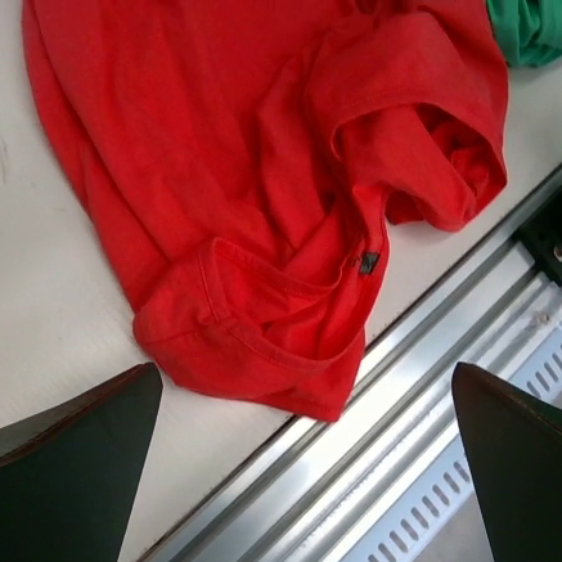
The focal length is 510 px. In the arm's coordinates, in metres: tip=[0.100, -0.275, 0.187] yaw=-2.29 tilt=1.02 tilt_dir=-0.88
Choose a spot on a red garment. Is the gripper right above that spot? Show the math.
Red garment: at (239, 142)
Spot straight below the gripper: (243, 375)
Error right in the picture ≈ -0.003 m
Error up in the picture ≈ 0.150 m
Picture right, in the arm's axes = (cos(yaw), sin(yaw)) = (cos(-2.29), sin(-2.29)) = (-0.659, -0.752)
Picture up, in the arm's axes = (-sin(yaw), cos(yaw)) = (0.752, -0.659)
Move = error right · picture right + error up · picture up = -0.003 · (-0.659, -0.752) + 0.150 · (0.752, -0.659) = (0.115, -0.097) m
New position = tip + move = (0.100, -0.275) + (0.115, -0.097) = (0.215, -0.372) m
Length of the move = √(0.115² + (-0.097)²) = 0.150 m
Lined up (within 0.02 m)? 0.150 ≥ 0.02, so no
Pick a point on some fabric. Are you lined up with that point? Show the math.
Fabric: at (536, 31)
Spot straight below the gripper: (243, 375)
Error right in the picture ≈ 0.203 m
Error up in the picture ≈ 0.243 m
Picture right, in the arm's axes = (cos(yaw), sin(yaw)) = (cos(-2.29), sin(-2.29)) = (-0.659, -0.752)
Picture up, in the arm's axes = (-sin(yaw), cos(yaw)) = (0.752, -0.659)
Move = error right · picture right + error up · picture up = 0.203 · (-0.659, -0.752) + 0.243 · (0.752, -0.659) = (0.049, -0.313) m
New position = tip + move = (0.100, -0.275) + (0.049, -0.313) = (0.149, -0.588) m
Length of the move = √(0.049² + (-0.313)²) = 0.317 m
Lined up (within 0.02 m)? 0.317 ≥ 0.02, so no
